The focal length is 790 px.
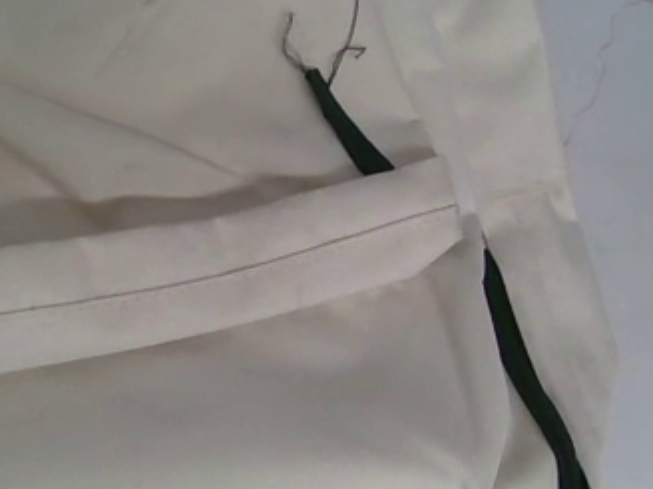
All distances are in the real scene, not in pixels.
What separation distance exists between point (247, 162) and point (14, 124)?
7.7 cm

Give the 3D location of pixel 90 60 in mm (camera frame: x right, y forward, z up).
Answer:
(-78, 256, 61)

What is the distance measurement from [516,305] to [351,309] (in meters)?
0.075

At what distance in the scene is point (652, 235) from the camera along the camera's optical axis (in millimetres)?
380

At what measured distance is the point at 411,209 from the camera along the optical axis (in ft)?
0.897

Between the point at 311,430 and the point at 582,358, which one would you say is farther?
the point at 582,358

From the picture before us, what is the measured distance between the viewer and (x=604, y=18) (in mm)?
395

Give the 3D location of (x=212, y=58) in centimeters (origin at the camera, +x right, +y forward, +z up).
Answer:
(-4.0, 27.1, 6.4)

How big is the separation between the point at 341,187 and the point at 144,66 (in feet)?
0.255

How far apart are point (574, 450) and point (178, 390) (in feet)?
0.485

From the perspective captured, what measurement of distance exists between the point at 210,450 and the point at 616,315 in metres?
0.209

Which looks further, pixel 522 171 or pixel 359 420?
pixel 522 171

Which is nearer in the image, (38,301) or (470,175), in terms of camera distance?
(38,301)

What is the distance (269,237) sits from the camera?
257 millimetres

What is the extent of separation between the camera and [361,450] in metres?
0.258

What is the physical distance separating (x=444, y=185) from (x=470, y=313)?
4.5 cm

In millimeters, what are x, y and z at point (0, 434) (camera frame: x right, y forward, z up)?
(-98, 224, -57)

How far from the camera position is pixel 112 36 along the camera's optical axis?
0.261 metres

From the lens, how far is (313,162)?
0.275m

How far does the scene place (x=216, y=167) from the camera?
0.266m

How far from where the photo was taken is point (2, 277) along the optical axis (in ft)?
0.719
